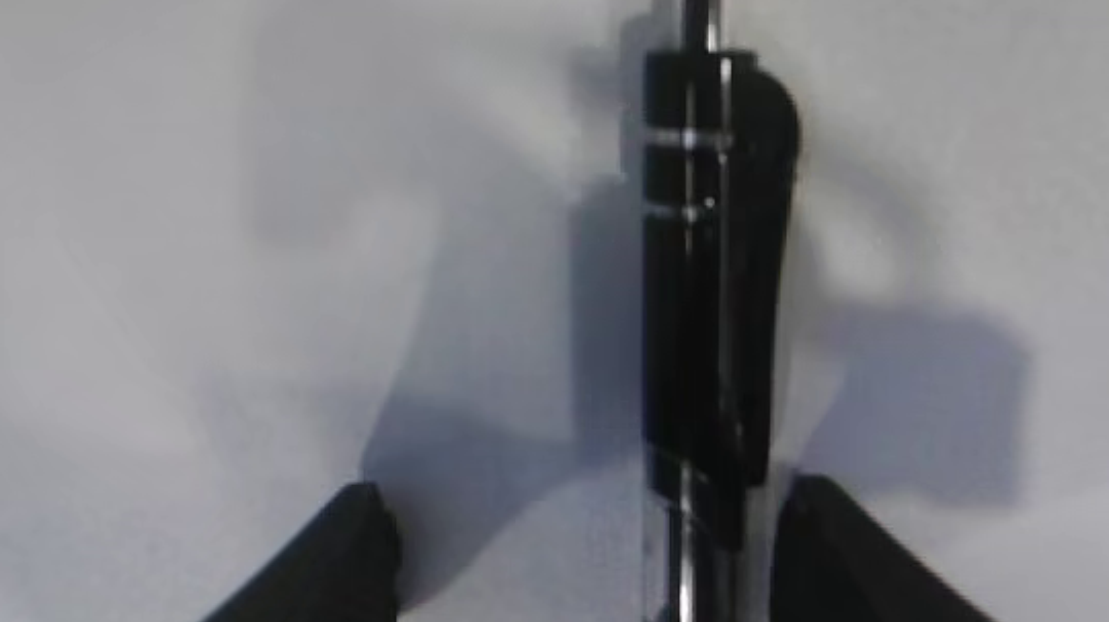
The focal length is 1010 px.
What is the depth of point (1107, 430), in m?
0.117
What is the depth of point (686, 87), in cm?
10.0
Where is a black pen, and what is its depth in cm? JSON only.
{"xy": [719, 120], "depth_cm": 10.0}
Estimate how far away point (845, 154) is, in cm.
10.9
